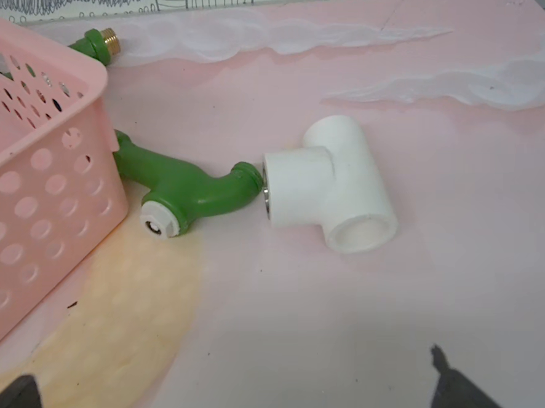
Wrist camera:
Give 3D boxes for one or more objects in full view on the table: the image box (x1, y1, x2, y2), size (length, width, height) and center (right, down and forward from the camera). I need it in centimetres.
- white pipe tee fitting: [264, 116, 397, 253]; [5.9, 5.8, 3.9]; [2.4, -0.5, 22.0] cm

